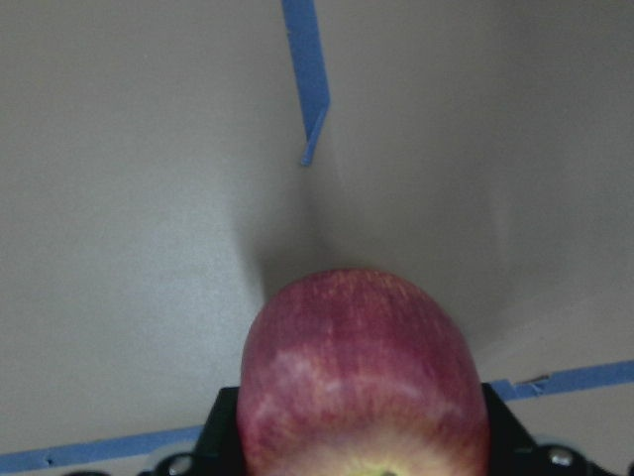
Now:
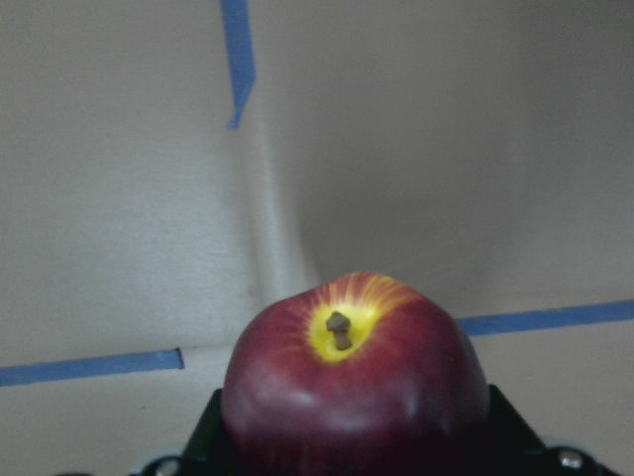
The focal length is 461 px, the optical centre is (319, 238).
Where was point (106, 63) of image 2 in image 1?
[155, 100]
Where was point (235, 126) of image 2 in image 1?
[308, 161]
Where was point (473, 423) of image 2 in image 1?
on the gripper
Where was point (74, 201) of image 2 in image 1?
[126, 260]
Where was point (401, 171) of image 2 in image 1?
[509, 200]
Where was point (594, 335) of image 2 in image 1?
out of view
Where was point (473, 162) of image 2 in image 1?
[596, 183]
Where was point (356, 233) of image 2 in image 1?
[455, 276]
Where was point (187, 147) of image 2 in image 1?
[253, 190]
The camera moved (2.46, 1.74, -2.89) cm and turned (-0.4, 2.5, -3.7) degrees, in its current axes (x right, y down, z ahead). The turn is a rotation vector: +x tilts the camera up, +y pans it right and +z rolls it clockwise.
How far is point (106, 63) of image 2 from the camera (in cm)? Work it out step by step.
Same point in image 1: (155, 100)
Lens distortion: small
With the camera's turn undone = (155, 100) rotated by (0.4, -2.5, 3.7) degrees = (141, 83)
Shift in x = 141 - 106 = 35 px
Pixels from centre = 141 - 319 = -178 px
Depth = (focal length * move right - pixels from centre * move ahead) / shift = (461 * 2.46 - (-178) * (-2.89)) / 35 = (1134.06 - 514.42) / 35 = 619.64 / 35 = 17.7 cm
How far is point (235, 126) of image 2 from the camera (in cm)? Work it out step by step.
Same point in image 1: (308, 161)
Lens distortion: small
With the camera's turn undone = (308, 161) rotated by (0.4, -2.5, 3.7) degrees = (293, 156)
Shift in x = 293 - 235 = 58 px
Pixels from centre = 293 - 319 = -26 px
Depth = (focal length * move right - pixels from centre * move ahead) / shift = (461 * 2.46 - (-26) * (-2.89)) / 58 = (1134.06 - 75.14) / 58 = 1058.92 / 58 = 18.3 cm
